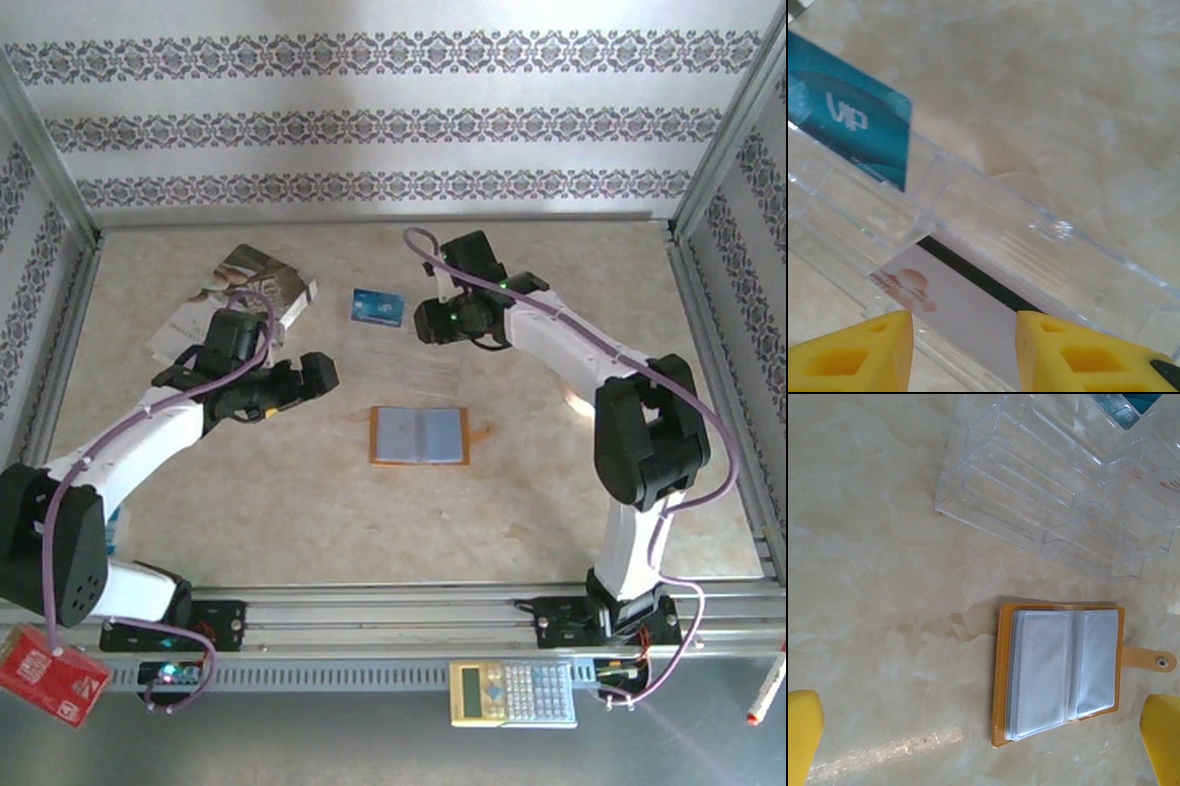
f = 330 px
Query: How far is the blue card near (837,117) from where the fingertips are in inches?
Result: 4.0 inches.
